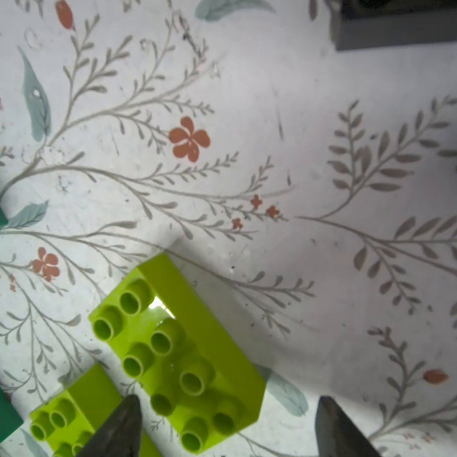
1. wrist camera vertical offset from the gripper's centerline to the lime base brick at x=176, y=349
up by 0.6 inches
2. I need to center on the lime base brick at x=176, y=349. Shift left or right?
left
3. Camera distance of the lime base brick at x=176, y=349?
about 4.0 inches
